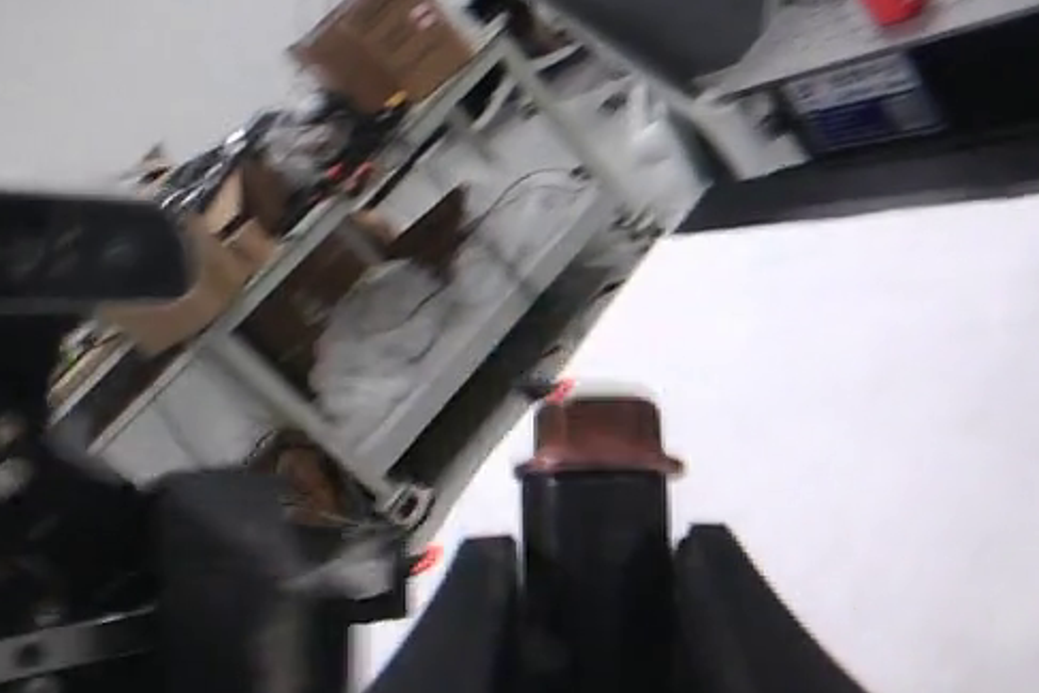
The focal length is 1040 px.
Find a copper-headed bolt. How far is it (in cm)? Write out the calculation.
Pixel: (600, 438)
Edge pixels: (533, 428), (661, 434)
Span in the image = sqrt((661 - 533)^2 + (434 - 428)^2) = 128 px
Physical span: about 1.5 cm
Distance = focal length * physical span / span in the image = 1040 * 1.5 / 128 = 12.2 cm
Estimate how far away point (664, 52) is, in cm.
118.3
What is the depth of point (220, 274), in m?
1.976
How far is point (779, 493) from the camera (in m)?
0.541
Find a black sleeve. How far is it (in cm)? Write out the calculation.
Pixel: (596, 651)
Edge pixels: (523, 636), (675, 636)
Span in the image = 675 - 523 = 152 px
Physical span: about 1.6 cm
Distance = focal length * physical span / span in the image = 1040 * 1.6 / 152 = 10.9 cm
